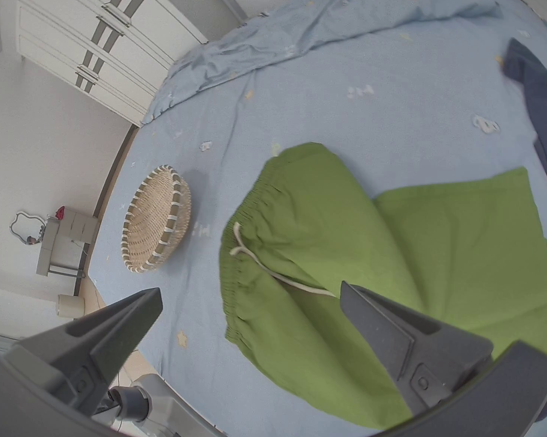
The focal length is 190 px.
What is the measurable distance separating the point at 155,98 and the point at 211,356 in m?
1.232

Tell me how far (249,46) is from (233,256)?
0.632m

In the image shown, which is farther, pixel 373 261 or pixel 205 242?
pixel 205 242

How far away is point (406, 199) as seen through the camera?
0.686ft

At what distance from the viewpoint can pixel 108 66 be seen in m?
0.904

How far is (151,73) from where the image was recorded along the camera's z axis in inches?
41.34

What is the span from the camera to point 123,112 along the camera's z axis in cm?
150.0

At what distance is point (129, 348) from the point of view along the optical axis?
0.055m

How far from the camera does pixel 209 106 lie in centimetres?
55.7

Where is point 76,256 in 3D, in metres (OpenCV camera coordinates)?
(-3.050, 0.715, 2.099)

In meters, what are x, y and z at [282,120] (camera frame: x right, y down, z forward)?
(0.022, -0.207, 0.382)

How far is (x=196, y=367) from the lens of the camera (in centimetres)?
30.9

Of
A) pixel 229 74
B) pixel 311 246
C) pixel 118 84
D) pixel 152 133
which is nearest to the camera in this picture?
pixel 311 246

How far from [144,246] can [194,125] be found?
16.72 inches

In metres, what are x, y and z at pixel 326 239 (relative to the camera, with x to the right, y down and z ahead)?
(0.065, 0.026, 0.236)

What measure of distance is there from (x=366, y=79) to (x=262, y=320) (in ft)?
1.482

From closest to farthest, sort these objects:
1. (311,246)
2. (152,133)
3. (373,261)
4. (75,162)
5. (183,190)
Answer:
(373,261), (311,246), (183,190), (152,133), (75,162)

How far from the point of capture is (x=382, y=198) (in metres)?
0.221

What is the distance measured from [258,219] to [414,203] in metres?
0.219

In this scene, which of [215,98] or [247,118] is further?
[215,98]

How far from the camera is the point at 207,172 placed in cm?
44.9

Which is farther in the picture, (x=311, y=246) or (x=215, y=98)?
(x=215, y=98)

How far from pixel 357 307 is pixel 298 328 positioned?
161 mm
